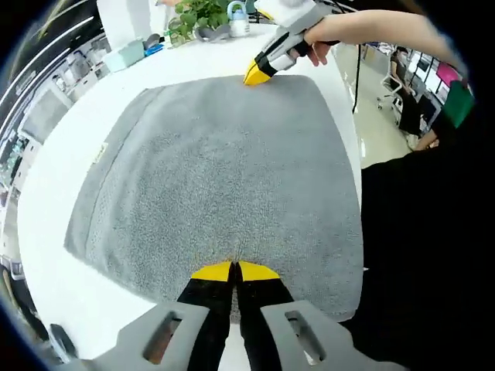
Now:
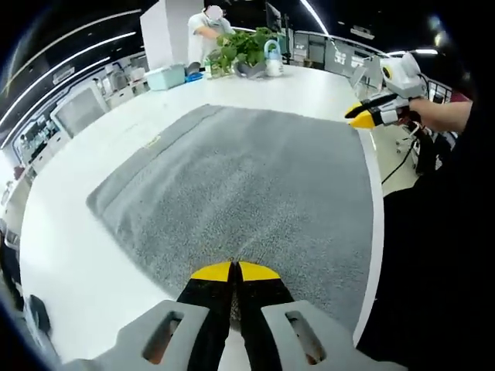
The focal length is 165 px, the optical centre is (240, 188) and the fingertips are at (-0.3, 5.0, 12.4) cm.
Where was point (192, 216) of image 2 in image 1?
[171, 226]
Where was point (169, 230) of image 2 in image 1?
[155, 251]
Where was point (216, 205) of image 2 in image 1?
[191, 207]
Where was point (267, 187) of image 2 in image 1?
[237, 171]
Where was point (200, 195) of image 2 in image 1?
[170, 200]
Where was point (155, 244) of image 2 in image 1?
[149, 270]
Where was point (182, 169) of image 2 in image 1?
[141, 175]
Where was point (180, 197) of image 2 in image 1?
[150, 210]
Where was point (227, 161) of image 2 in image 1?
[185, 150]
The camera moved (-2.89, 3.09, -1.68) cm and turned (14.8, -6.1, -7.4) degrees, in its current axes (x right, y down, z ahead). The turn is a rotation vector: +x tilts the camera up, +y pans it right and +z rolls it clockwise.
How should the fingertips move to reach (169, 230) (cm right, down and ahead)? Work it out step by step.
Match in image 1: (155, 251)
Lens distortion: too large to triangulate
Depth by eye ≈ 14.0 cm
Right of the camera ≈ -6.6 cm
Down from the camera ≈ 4.0 cm
Offset = (right, down, depth) − fingertips = (-6.6, 4.0, 14.0) − (-0.3, 5.0, 12.4) = (-6.3, -1.0, 1.6) cm
Between the fingers? no
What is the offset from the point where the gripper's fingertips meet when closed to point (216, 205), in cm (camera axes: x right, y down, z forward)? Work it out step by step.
Match in image 1: (191, 207)
Lens distortion: small
With the camera's turn undone = (191, 207) rotated by (-14.8, 6.1, 7.4) degrees = (202, 246)
Disparity in y = 246 − 205 = 41 px
Pixels from centre = 246 − 188 = 58 px
Depth = (focal length × move down − pixels from centre × move ahead) / disparity = (165 × 3.09 − 58 × (-1.68)) / 41 = (509.85 − (-97.44)) / 41 = 607.29 / 41 = 14.8 cm
Right of the camera = (x − centre x) × depth / focal length = (216 − 240) × 14.8 / 165 = -2.2 cm
Down from the camera = (y − centre y) × depth / focal length = (205 − 188) × 14.8 / 165 = 1.5 cm
Offset = (right, down, depth) − fingertips = (-2.2, 1.5, 14.8) − (-0.3, 5.0, 12.4) = (-1.9, -3.5, 2.4) cm
Between the fingers? no
